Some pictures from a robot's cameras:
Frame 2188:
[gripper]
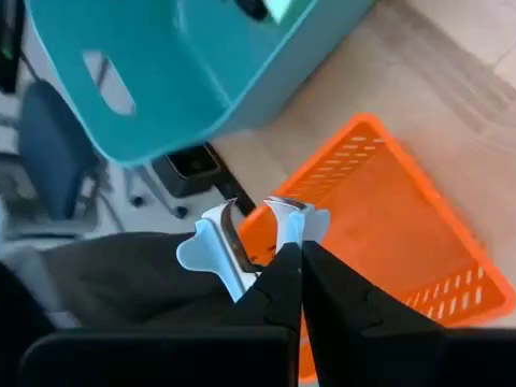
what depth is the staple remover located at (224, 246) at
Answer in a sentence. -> Measured from the camera, the staple remover located at (224, 246) is 13.4cm away.
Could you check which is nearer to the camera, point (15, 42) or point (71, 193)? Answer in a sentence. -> Looking at point (15, 42) and point (71, 193), what sits nearer the lens is point (15, 42).
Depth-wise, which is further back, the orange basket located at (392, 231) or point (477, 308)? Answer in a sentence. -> Of the orange basket located at (392, 231) and point (477, 308), the one farther from the camera is the orange basket located at (392, 231).
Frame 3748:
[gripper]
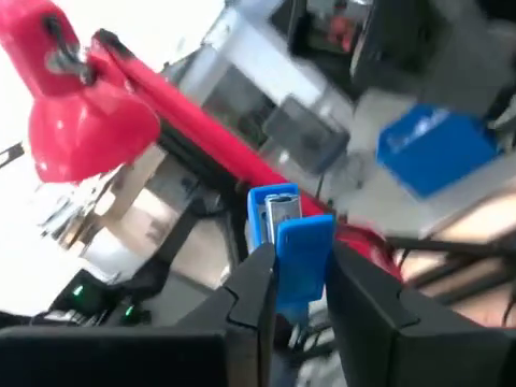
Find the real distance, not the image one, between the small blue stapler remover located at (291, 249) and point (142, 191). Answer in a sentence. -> As the crow flies, the small blue stapler remover located at (291, 249) to point (142, 191) is 369.5cm.
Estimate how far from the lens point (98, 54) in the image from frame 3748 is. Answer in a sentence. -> The depth of point (98, 54) in the image from frame 3748 is 25.0cm.
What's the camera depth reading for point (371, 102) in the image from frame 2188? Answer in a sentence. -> Along the camera's viewing axis, point (371, 102) in the image from frame 2188 is 22.6cm out.
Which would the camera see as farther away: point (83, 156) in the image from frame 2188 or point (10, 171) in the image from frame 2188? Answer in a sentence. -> Between point (83, 156) in the image from frame 2188 and point (10, 171) in the image from frame 2188, the one lying at greater depth is point (10, 171) in the image from frame 2188.
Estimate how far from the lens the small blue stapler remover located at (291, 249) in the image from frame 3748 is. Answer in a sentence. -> Measured from the camera, the small blue stapler remover located at (291, 249) in the image from frame 3748 is 9.1cm away.
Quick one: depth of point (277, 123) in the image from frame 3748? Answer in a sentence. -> Measured from the camera, point (277, 123) in the image from frame 3748 is 342.9cm away.
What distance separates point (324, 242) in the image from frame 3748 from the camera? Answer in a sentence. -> From the lens, point (324, 242) in the image from frame 3748 is about 9.1cm away.
